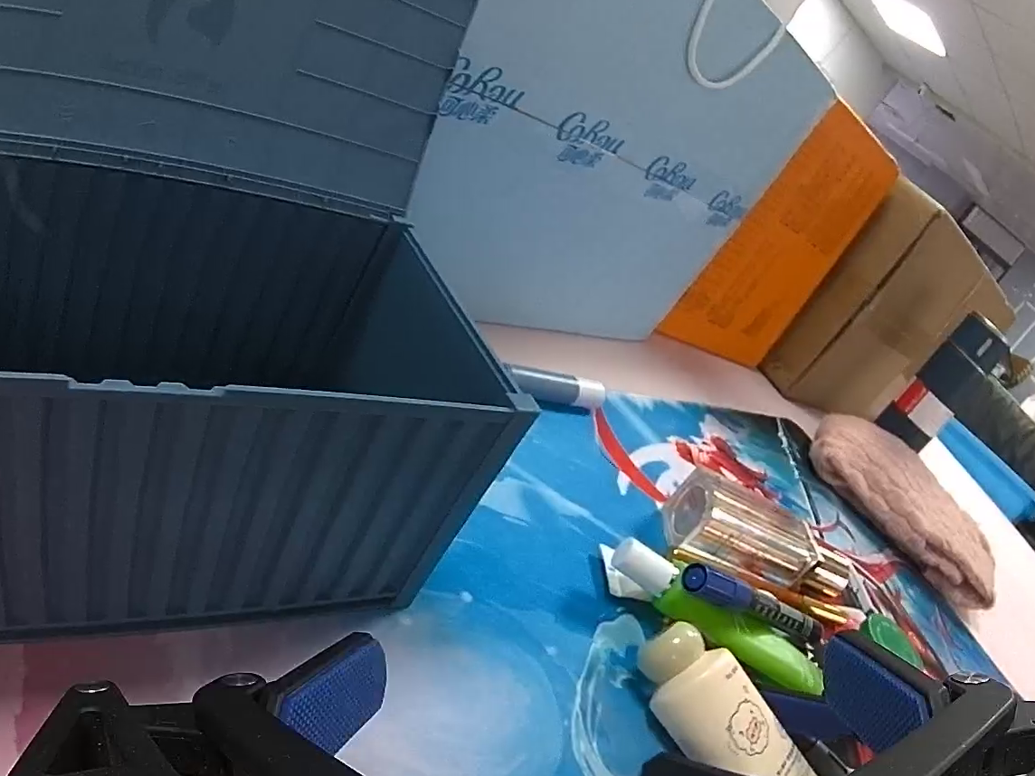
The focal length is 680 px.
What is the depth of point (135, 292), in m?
0.181
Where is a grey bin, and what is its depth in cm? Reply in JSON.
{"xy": [90, 223], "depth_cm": 15.4}
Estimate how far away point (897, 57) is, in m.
4.663
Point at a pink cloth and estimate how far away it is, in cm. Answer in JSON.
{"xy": [884, 480], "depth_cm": 58.9}
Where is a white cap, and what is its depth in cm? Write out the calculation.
Location: (632, 558)
Endpoints: (617, 546), (669, 585)
Apparent size = √((669 - 617)² + (585 - 546)²) = 65 px
Actual size ≈ 2.9 cm
Distance = focal length × actual size / apparent size = 680 × 2.9 / 65 = 30.3 cm
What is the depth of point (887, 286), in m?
0.659
